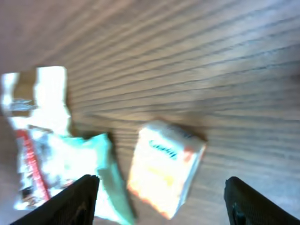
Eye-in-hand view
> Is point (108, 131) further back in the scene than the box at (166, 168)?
Yes.
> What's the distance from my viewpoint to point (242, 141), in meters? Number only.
0.148
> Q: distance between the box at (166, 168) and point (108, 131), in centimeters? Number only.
9.7
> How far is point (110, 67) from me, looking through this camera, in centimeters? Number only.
20.2
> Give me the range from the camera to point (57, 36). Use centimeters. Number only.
23.4
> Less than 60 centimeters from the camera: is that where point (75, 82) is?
Yes.
